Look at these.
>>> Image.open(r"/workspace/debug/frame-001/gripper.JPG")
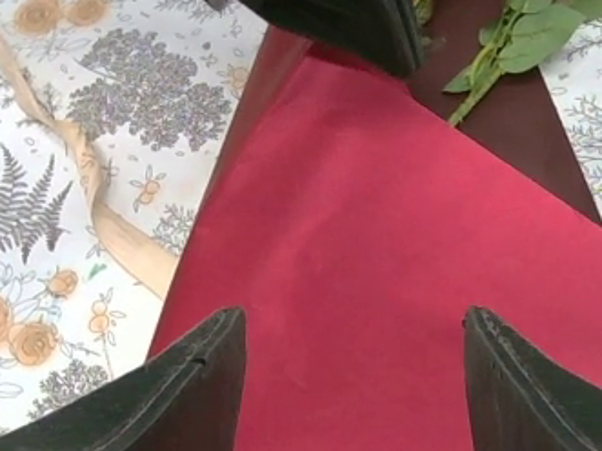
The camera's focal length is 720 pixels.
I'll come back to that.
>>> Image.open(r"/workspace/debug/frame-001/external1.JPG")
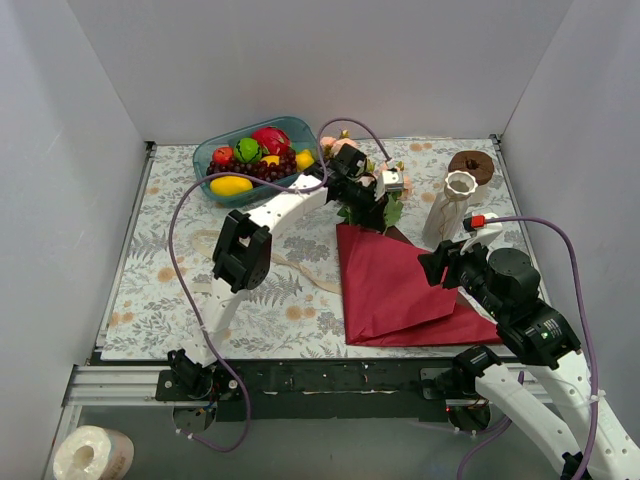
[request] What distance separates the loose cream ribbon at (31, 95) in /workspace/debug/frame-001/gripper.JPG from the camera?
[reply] 0.518 meters
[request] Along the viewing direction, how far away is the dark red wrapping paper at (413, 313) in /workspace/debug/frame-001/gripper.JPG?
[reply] 0.350 meters
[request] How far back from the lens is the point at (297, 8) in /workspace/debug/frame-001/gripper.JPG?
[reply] 0.322 meters
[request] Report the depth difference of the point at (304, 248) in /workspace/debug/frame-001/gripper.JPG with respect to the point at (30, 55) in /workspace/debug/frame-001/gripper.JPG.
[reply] -0.164 meters
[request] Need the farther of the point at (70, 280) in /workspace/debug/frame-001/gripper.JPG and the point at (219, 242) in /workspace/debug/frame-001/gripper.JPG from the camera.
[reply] the point at (70, 280) in /workspace/debug/frame-001/gripper.JPG
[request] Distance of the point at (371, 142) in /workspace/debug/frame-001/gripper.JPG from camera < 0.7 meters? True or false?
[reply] true
